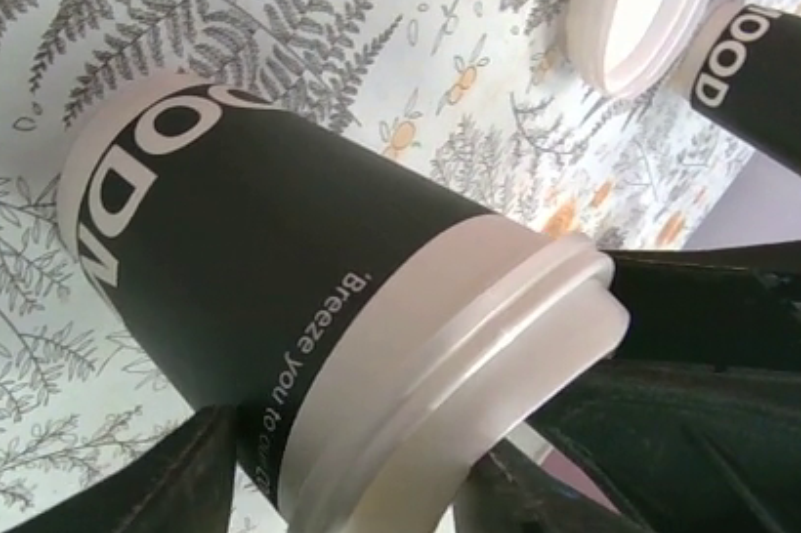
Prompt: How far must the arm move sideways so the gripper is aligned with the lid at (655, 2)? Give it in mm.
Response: Best guess: 142 mm to the right.

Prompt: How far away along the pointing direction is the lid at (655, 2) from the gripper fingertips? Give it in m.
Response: Still 0.260 m.

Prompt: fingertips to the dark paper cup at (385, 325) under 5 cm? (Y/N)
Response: Y

